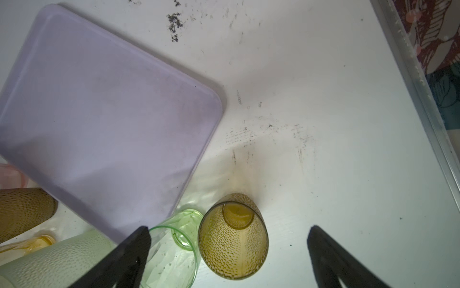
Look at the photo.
What are the components, in millimeters, of the vector that starts at the fingertips and ends at the dimpled translucent brown tumbler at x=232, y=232? Use camera axes x right, y down, z forward.

(5, 71, 136)

